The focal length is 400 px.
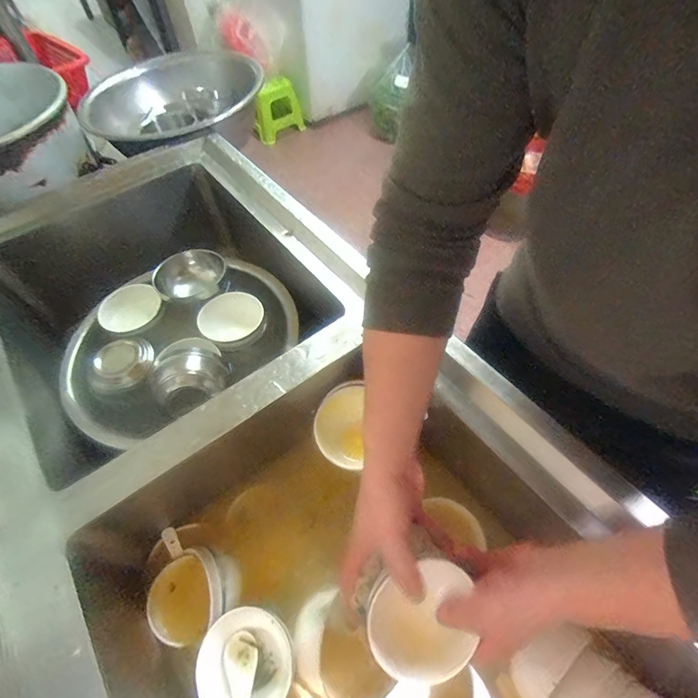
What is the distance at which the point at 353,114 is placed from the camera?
2.469 metres

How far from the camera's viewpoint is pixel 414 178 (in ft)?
1.192

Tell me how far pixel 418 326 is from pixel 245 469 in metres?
0.359

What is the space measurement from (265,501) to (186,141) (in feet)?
2.370

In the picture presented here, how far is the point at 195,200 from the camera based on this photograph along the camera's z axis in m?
0.833

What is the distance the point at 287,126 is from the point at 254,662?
8.463ft

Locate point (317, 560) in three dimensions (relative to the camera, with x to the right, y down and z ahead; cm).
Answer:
(-4.2, 28.1, 53.2)

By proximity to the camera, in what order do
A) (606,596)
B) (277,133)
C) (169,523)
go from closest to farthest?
(606,596) → (169,523) → (277,133)

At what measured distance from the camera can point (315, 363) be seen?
0.514 meters

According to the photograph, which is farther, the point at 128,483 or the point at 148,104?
the point at 148,104

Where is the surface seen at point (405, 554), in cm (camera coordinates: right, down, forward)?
(5.2, 19.1, 37.2)

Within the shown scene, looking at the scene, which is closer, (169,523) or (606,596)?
(606,596)

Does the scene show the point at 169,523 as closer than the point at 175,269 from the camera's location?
Yes

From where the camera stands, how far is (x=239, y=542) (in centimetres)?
53.4

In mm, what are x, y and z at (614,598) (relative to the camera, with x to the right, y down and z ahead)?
(201, 189, 303)

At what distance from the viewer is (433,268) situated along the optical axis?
38.4 centimetres

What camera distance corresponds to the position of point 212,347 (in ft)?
2.138

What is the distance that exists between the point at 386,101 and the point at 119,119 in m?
1.705

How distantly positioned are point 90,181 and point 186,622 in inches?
29.34

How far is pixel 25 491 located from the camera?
453 millimetres

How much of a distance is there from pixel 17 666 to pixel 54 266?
64.9 cm

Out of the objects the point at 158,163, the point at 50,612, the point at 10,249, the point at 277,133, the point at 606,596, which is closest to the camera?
the point at 606,596

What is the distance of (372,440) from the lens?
15.53 inches
